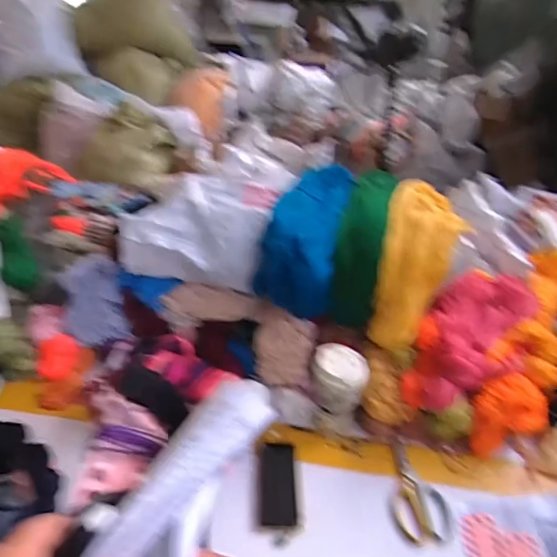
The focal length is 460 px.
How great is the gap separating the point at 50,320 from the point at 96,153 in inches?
54.61

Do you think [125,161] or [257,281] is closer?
[257,281]

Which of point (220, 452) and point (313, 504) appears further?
point (313, 504)

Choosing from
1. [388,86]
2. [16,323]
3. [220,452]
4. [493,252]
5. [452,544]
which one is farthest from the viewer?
[388,86]

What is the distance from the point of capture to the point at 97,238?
1.195 m

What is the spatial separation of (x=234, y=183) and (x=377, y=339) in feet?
1.611

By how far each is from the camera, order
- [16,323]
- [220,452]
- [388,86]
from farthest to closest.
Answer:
1. [388,86]
2. [16,323]
3. [220,452]

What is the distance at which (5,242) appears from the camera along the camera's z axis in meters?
1.120

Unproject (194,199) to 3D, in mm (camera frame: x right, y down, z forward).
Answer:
(-183, -173, 1010)

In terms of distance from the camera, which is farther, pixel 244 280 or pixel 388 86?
pixel 388 86

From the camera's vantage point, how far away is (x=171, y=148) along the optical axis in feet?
8.156

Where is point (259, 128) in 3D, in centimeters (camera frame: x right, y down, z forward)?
(-11.0, -86.6, 267.5)

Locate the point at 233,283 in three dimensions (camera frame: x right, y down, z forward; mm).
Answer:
(-93, 11, 962)

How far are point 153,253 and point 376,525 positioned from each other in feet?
2.197

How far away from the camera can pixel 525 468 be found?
2.940ft

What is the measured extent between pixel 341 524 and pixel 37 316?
0.775 meters

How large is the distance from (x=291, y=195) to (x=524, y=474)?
0.735 m

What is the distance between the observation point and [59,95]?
96.74 inches

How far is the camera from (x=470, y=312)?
99.0 cm

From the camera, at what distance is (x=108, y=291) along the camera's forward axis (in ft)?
3.409

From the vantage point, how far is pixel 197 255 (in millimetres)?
973

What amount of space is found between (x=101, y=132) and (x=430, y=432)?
201.7 cm

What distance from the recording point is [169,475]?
1.054 feet
